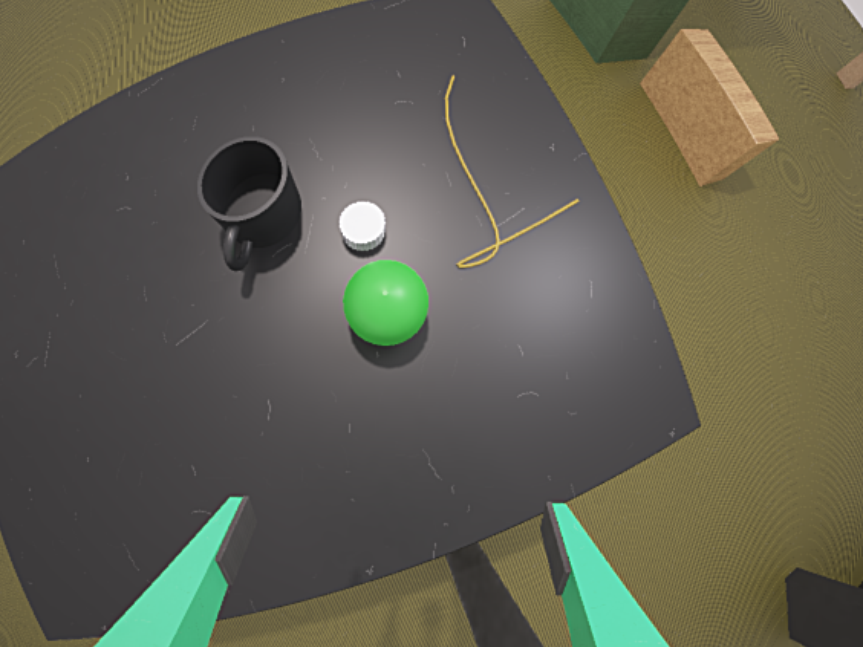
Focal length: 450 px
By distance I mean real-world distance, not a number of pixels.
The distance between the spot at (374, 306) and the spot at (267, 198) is 16.3 cm.
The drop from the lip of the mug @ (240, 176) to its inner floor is 5.9 cm.
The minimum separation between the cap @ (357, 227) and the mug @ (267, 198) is 4.1 cm.
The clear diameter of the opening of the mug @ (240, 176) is 6.9 cm.
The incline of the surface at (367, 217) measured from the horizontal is 0 deg.
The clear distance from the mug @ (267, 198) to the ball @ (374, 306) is 8.0 cm.
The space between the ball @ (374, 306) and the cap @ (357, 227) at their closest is 2.5 cm.
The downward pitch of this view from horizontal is 79 deg.
